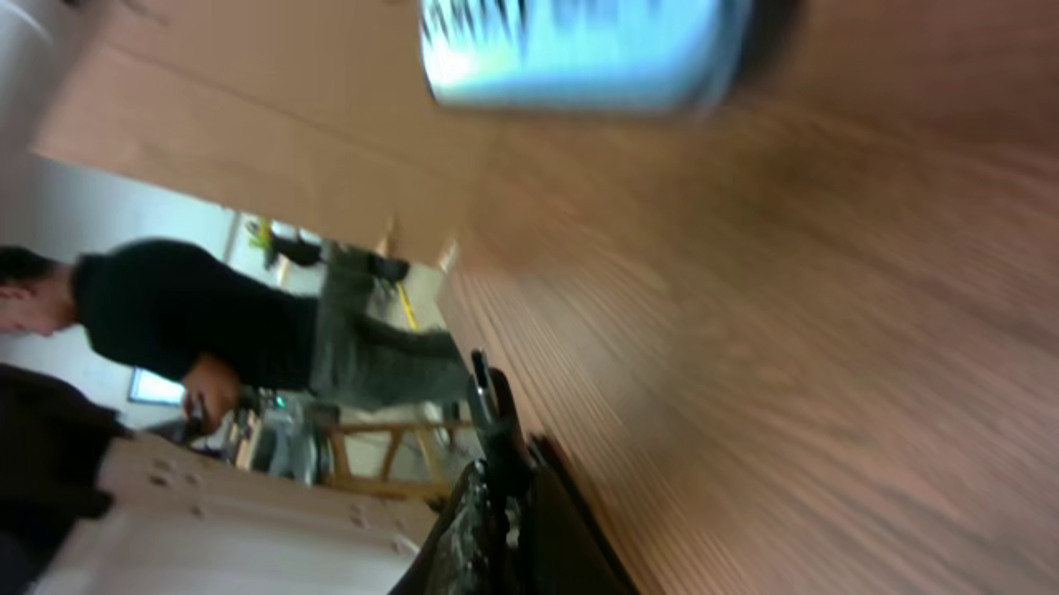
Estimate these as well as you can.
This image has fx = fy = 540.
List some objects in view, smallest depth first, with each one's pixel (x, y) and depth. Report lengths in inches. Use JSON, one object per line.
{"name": "light blue can", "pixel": [611, 55], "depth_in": 2.1}
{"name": "cardboard box", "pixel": [318, 116], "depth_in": 27.4}

